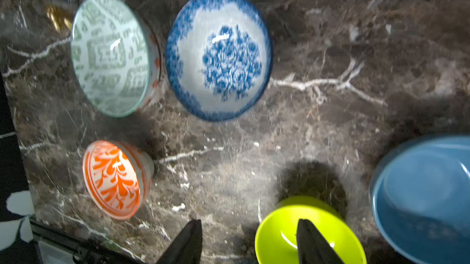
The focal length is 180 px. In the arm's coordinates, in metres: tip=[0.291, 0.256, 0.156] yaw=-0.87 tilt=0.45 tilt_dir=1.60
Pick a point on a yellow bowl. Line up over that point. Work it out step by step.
Yellow bowl: at (276, 233)
Where the gripper would land: (287, 146)
Offset right in the picture ~ -0.006 m
Offset up in the picture ~ -0.105 m
Picture right, in the arm's axes = (cos(yaw), sin(yaw)) = (cos(-0.87), sin(-0.87)) = (0.645, -0.764)
Picture up, in the arm's axes = (-sin(yaw), cos(yaw)) = (0.764, 0.645)
Move = offset right * picture right + offset up * picture up = -0.006 * (0.645, -0.764) + (-0.105) * (0.764, 0.645) = (-0.084, -0.063) m
New position = tip + move = (0.291, 0.256) + (-0.084, -0.063) = (0.207, 0.193) m
Length of the move = sqrt((-0.084)**2 + (-0.063)**2) = 0.105 m
Lined up before the move (within 0.02 m)? 0.105 >= 0.02, so no
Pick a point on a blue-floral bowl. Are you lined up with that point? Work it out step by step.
Blue-floral bowl: at (218, 53)
Where the gripper would land: (287, 146)
Offset right in the picture ~ -0.083 m
Offset up in the picture ~ 0.107 m
Picture right, in the arm's axes = (cos(yaw), sin(yaw)) = (cos(-0.87), sin(-0.87)) = (0.645, -0.764)
Picture up, in the arm's axes = (-sin(yaw), cos(yaw)) = (0.764, 0.645)
Move = offset right * picture right + offset up * picture up = -0.083 * (0.645, -0.764) + 0.107 * (0.764, 0.645) = (0.028, 0.132) m
New position = tip + move = (0.291, 0.256) + (0.028, 0.132) = (0.319, 0.388) m
Length of the move = sqrt(0.028**2 + 0.132**2) = 0.135 m
Lined up (within 0.02 m)? 0.135 >= 0.02, so no
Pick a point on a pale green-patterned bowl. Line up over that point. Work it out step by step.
Pale green-patterned bowl: at (115, 52)
Where the gripper would land: (287, 146)
Offset right in the picture ~ -0.216 m
Offset up in the picture ~ 0.109 m
Picture right, in the arm's axes = (cos(yaw), sin(yaw)) = (cos(-0.87), sin(-0.87)) = (0.645, -0.764)
Picture up, in the arm's axes = (-sin(yaw), cos(yaw)) = (0.764, 0.645)
Move = offset right * picture right + offset up * picture up = -0.216 * (0.645, -0.764) + 0.109 * (0.764, 0.645) = (-0.056, 0.235) m
New position = tip + move = (0.291, 0.256) + (-0.056, 0.235) = (0.235, 0.491) m
Length of the move = sqrt((-0.056)**2 + 0.235**2) = 0.242 m
Lined up before the move (within 0.02 m)? 0.242 >= 0.02, so no
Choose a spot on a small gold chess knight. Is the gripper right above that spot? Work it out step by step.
Small gold chess knight: at (60, 17)
Where the gripper would land: (287, 146)
Offset right in the picture ~ -0.330 m
Offset up in the picture ~ 0.162 m
Picture right, in the arm's axes = (cos(yaw), sin(yaw)) = (cos(-0.87), sin(-0.87)) = (0.645, -0.764)
Picture up, in the arm's axes = (-sin(yaw), cos(yaw)) = (0.764, 0.645)
Move = offset right * picture right + offset up * picture up = -0.330 * (0.645, -0.764) + 0.162 * (0.764, 0.645) = (-0.089, 0.357) m
New position = tip + move = (0.291, 0.256) + (-0.089, 0.357) = (0.202, 0.613) m
Length of the move = sqrt((-0.089)**2 + 0.357**2) = 0.368 m
Lined up (within 0.02 m)? 0.368 >= 0.02, so no
